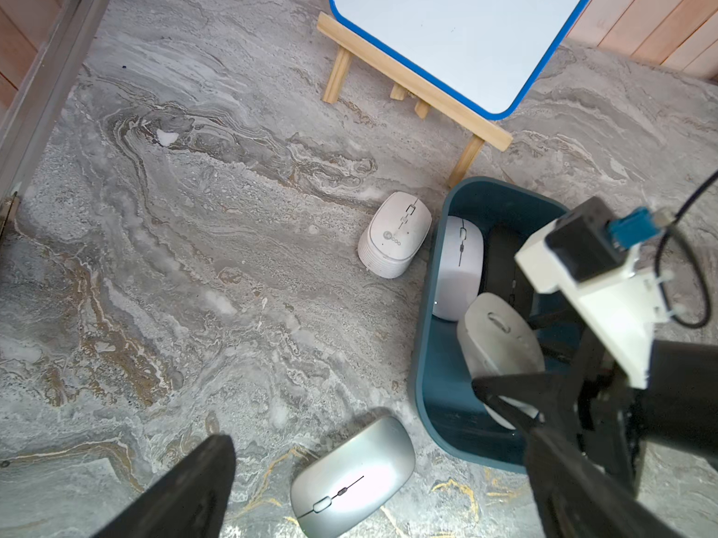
One person says the white mouse seen at [460, 264] is left of the silver mouse seen at [352, 478] in the camera view; another says right. Which word did the correct person use: right or left?
[A] left
[B] right
=> B
Which edge of the photo, right or left, is the dark teal storage box seen at [486, 200] nearer to?
[A] left
[B] right
=> B
Cropping in from just one edge, from which edge, top or bottom, would the wooden easel seen at [411, 85] survive longer than the white mouse seen at [460, 264]?
[A] top
[B] bottom
=> B
